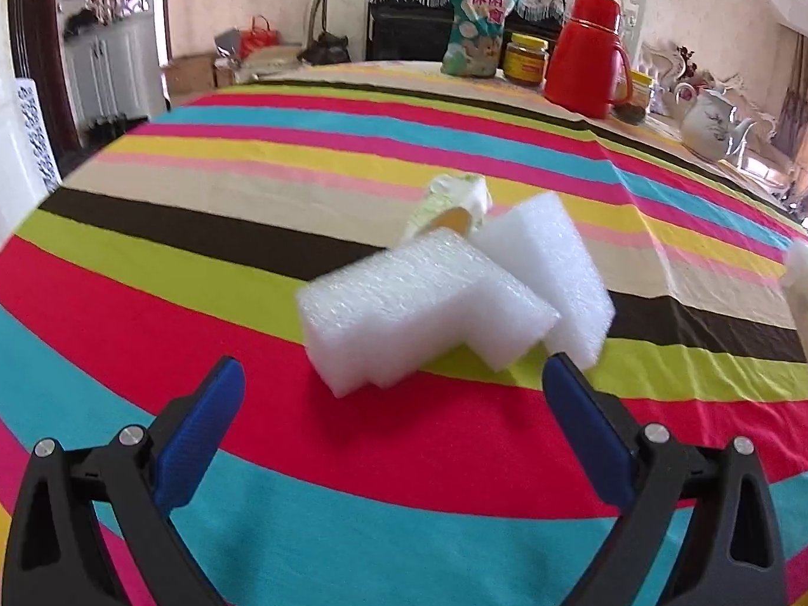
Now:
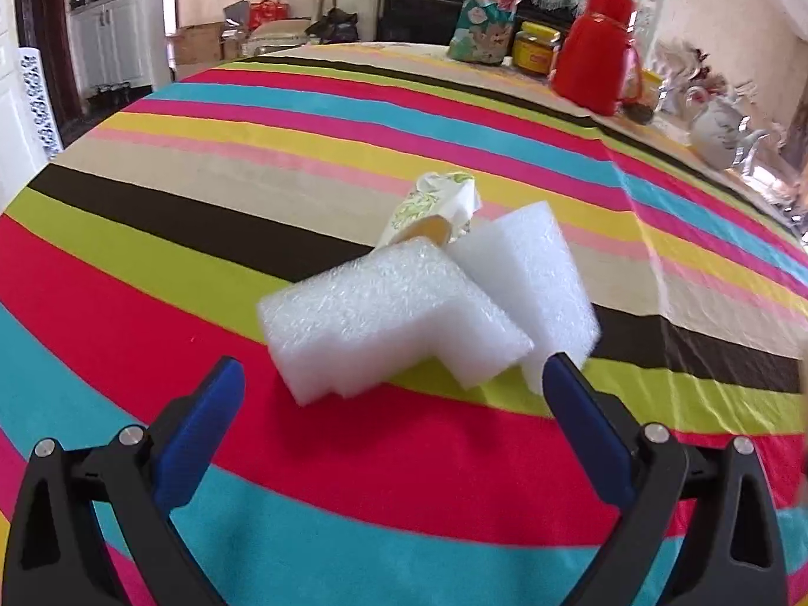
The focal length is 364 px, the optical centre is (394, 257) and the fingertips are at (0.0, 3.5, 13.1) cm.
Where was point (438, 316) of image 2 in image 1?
[469, 296]
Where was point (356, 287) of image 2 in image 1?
[390, 273]
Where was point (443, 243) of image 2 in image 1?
[465, 232]
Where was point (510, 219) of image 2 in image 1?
[525, 207]
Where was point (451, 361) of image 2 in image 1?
[481, 343]
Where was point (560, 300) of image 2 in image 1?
[577, 280]
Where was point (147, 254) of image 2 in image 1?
[166, 265]
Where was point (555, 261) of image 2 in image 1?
[569, 245]
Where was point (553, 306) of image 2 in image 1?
[572, 286]
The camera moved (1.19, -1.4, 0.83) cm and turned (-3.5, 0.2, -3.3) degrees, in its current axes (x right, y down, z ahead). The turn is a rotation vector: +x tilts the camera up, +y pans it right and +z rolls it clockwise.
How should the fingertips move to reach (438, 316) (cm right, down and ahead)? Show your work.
Match in image 1: (469, 296)
Lens distortion: small
Corrected for the turn = (469, 296) rotated by (3.5, -0.2, 3.3) degrees = (466, 278)
Shift in y = 278 - 316 = -38 px
Pixels from centre = 278 - 257 = 21 px
Depth = (focal length × move down - pixels from centre × move ahead) / shift = (364 × (-1.4) - 21 × 0.83) / (-38) = (-509.6 - 17.43) / (-38) = -527.03 / (-38) = 13.9 cm
Right of the camera = (x - centre x) × depth / focal length = (438 - 394) × 13.9 / 364 = 1.7 cm
Down from the camera = (y - centre y) × depth / focal length = (316 - 257) × 13.9 / 364 = 2.3 cm
From the fingertips = (right, down, depth) - fingertips = (1.7, 2.3, 13.9) - (0.0, 3.5, 13.1) = (1.7, -1.2, 0.8) cm
Between the fingers? maybe
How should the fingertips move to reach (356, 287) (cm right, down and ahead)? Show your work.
Match in image 1: (390, 273)
Lens distortion: small
Corrected for the turn = (390, 273) rotated by (3.5, -0.2, 3.3) degrees = (388, 250)
Shift in y = 250 - 287 = -37 px
Pixels from centre = 250 - 257 = -7 px
Depth = (focal length × move down - pixels from centre × move ahead) / shift = (364 × (-1.4) - (-7) × 0.83) / (-37) = (-509.6 - (-5.81)) / (-37) = -503.79 / (-37) = 13.6 cm
Right of the camera = (x - centre x) × depth / focal length = (356 - 394) × 13.6 / 364 = -1.4 cm
Down from the camera = (y - centre y) × depth / focal length = (287 - 257) × 13.6 / 364 = 1.1 cm
From the fingertips = (right, down, depth) - fingertips = (-1.4, 1.1, 13.6) - (0.0, 3.5, 13.1) = (-1.4, -2.4, 0.5) cm
Between the fingers? no
